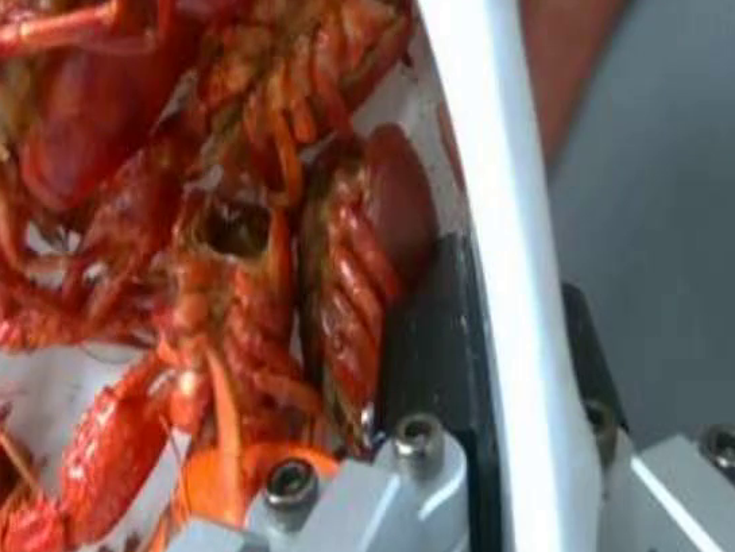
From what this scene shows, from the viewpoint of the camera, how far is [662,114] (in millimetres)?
263

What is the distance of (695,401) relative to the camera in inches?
10.83

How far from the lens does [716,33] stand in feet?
0.79

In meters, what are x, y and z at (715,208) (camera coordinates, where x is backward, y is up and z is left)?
(-0.253, 0.020, -0.139)

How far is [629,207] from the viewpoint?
0.28 metres

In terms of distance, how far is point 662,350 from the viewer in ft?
0.93

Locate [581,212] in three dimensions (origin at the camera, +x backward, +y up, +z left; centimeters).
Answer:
(-30.3, 2.2, -10.1)

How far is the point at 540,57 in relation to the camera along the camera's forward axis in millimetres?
286

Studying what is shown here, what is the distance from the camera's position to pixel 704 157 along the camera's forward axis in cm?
25.3

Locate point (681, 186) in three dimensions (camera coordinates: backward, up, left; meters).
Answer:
(-0.262, 0.027, -0.130)

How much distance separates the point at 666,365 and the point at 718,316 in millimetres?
30

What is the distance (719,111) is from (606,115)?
5.0 cm

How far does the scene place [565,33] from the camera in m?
0.28

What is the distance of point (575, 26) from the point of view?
272mm
